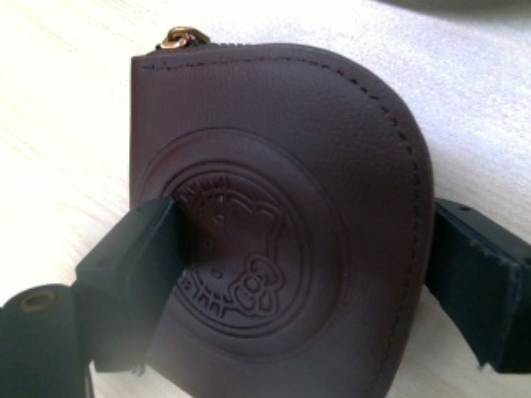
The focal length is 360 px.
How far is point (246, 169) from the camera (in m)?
0.076
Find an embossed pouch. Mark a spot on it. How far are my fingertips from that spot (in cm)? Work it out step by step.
Where the fingertips would meet: pixel (293, 219), depth ≈ 11.2 cm
Embossed pouch: pixel (279, 141), depth ≈ 7.2 cm
Forward = object depth - fingertip depth = 7.2 - 11.2 = -4.0 cm
Right of the fingertips ≈ -0.6 cm
Down from the fingertips ≈ -1.8 cm
Total distance = sqrt(forward^2 + right^2 + down^2) = sqrt((-4.0)^2 + (-0.6)^2 + (-1.8)^2) = 4.4 cm
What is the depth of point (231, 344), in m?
0.086
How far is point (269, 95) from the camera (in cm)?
7.2
